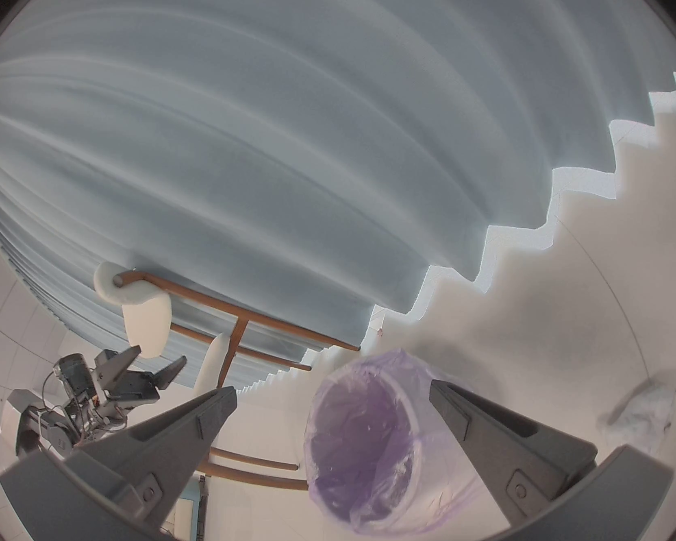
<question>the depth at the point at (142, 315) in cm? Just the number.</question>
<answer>51.9</answer>
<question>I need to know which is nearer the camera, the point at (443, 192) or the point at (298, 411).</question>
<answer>point at (443, 192)</answer>
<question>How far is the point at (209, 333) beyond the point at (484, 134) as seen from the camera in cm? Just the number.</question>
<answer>47.7</answer>
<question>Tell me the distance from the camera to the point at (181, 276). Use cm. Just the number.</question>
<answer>44.5</answer>
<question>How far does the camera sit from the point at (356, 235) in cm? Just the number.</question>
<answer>44.7</answer>
